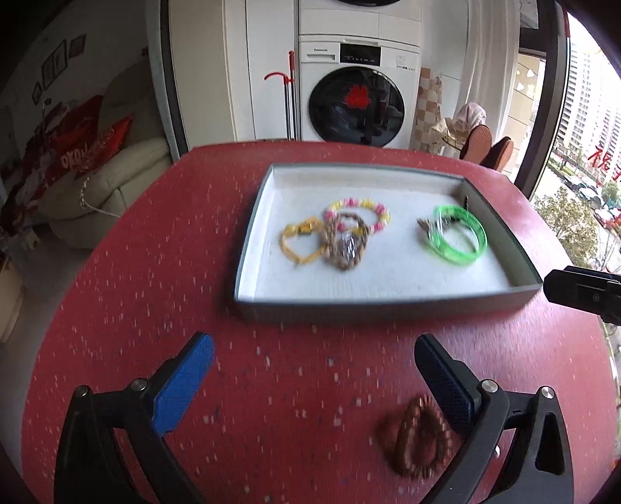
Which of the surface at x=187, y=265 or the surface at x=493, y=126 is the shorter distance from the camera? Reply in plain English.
The surface at x=187, y=265 is nearer.

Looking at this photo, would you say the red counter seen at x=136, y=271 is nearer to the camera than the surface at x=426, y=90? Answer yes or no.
Yes

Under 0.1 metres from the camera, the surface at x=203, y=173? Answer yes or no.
No

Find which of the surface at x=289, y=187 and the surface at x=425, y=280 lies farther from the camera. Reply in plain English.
The surface at x=289, y=187, it's more distant.

